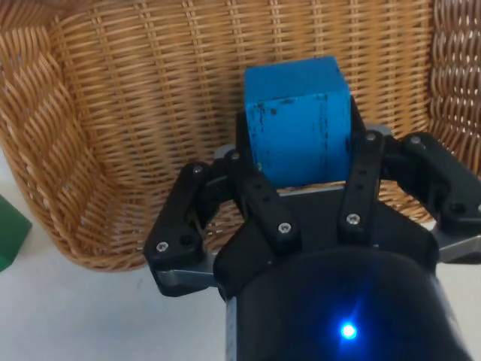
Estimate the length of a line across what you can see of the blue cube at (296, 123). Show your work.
Actual span ≈ 4.2 cm
Endpoints: (248, 130), (350, 116)
Span in pixels = √((350 - 248)² + (130 - 116)²) = 103 px
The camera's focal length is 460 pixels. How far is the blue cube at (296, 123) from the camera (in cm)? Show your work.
Distance = focal length × actual span / span in pixels = 460 × 4.2 / 103 = 18.8 cm
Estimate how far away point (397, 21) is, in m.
0.296
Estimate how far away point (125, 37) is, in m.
0.285
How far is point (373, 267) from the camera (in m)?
0.117
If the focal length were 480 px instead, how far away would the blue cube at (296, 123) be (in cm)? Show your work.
Distance = focal length × actual span / span in pixels = 480 × 4.2 / 103 = 19.6 cm
